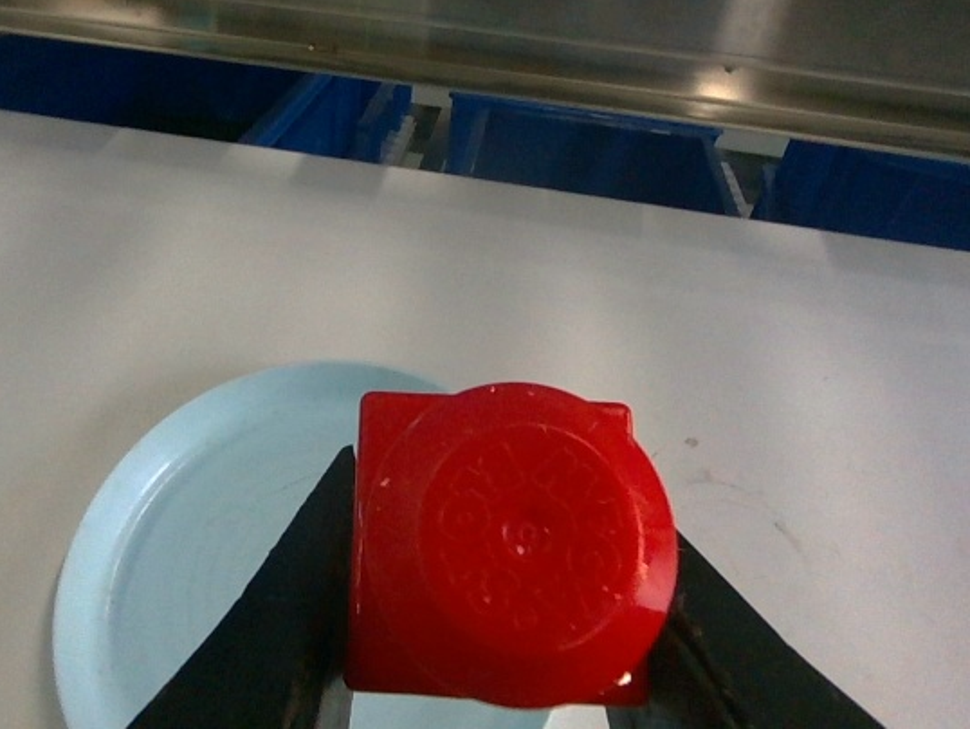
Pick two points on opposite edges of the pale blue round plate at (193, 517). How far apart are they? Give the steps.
Actual size ~ 15.2 cm
Endpoints: (55, 667), (336, 363)
Apparent size = sqrt((336 - 55)**2 + (667 - 363)**2) = 414 px
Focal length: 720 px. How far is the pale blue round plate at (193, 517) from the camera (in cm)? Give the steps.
Distance from the camera = focal length * actual size / apparent size = 720 * 15.2 / 414 = 26.4 cm
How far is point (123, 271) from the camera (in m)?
0.39
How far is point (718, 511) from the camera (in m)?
0.30
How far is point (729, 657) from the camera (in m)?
0.07
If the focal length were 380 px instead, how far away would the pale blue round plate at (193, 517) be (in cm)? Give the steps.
Distance from the camera = focal length * actual size / apparent size = 380 * 15.2 / 414 = 14.0 cm
